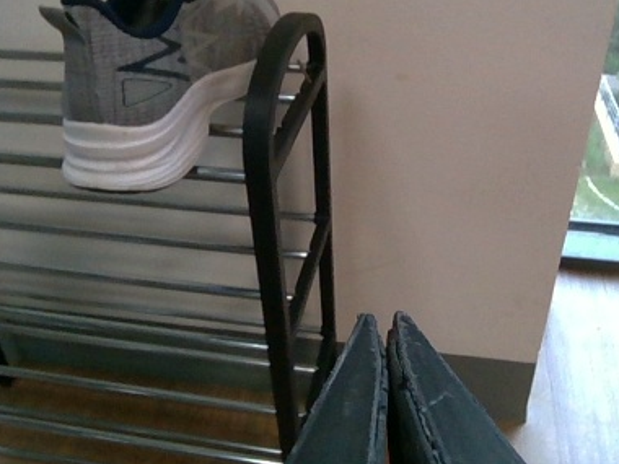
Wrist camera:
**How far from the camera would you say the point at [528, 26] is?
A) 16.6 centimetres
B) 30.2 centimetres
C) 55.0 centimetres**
C

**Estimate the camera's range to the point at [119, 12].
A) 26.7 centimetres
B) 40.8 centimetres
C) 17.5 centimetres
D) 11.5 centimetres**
B

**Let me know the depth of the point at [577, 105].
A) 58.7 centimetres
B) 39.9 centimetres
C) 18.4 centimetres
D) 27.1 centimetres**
A

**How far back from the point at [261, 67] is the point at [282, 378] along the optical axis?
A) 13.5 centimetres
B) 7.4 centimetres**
A

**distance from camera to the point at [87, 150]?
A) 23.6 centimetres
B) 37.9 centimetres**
B

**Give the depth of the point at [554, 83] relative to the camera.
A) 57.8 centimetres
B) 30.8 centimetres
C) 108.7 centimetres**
A

